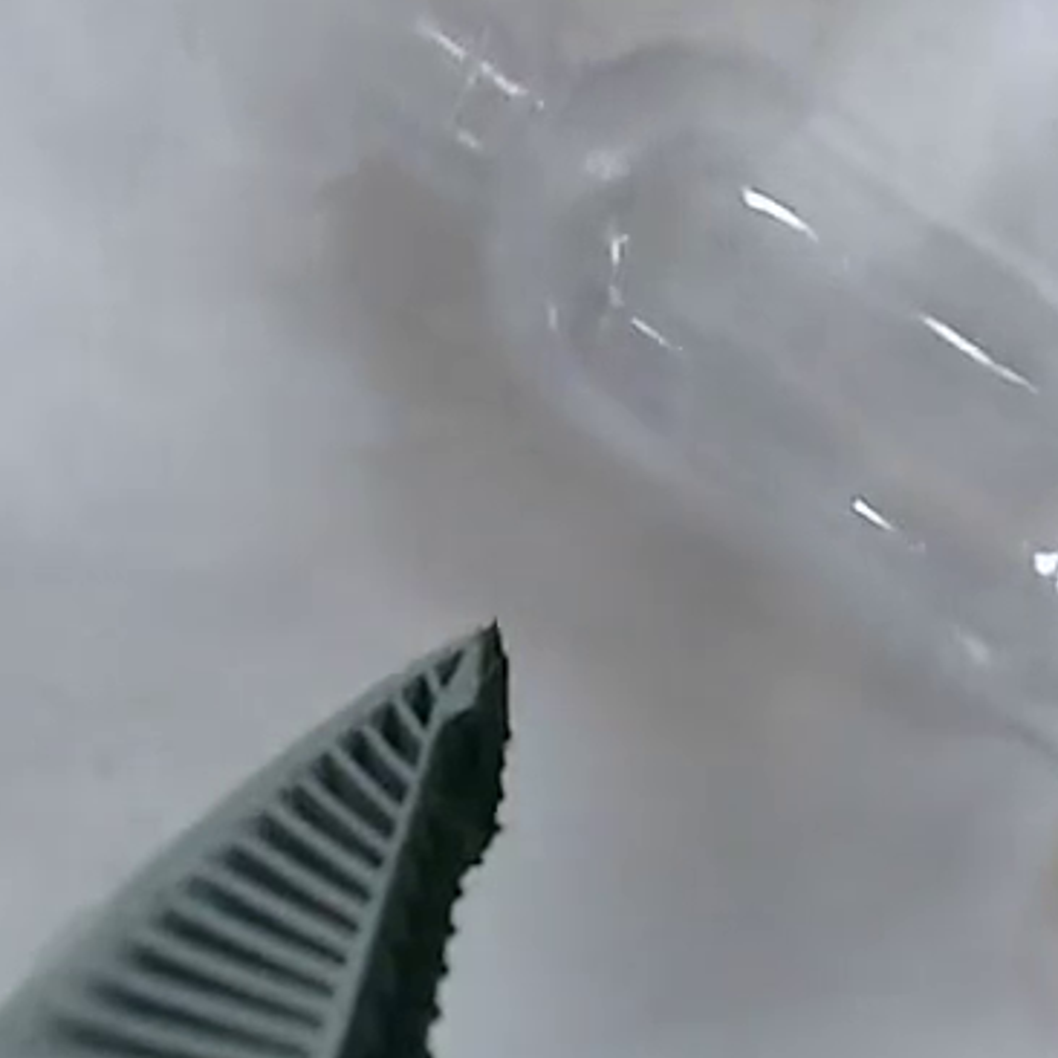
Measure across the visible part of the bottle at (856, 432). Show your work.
Actual size ≈ 4.7 cm
Edge pixels: (769, 553), (993, 244)
Size in pixels = √((993 − 769)² + (553 − 244)²) = 382 px
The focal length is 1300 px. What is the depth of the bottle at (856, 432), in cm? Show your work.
Distance from the camera = focal length × actual size / size in pixels = 1300 × 4.7 / 382 = 16.0 cm
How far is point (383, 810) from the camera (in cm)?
10.3
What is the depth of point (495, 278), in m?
0.15
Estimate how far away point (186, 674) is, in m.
0.16
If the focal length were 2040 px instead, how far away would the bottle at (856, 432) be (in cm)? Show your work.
Distance from the camera = focal length × actual size / size in pixels = 2040 × 4.7 / 382 = 25.1 cm
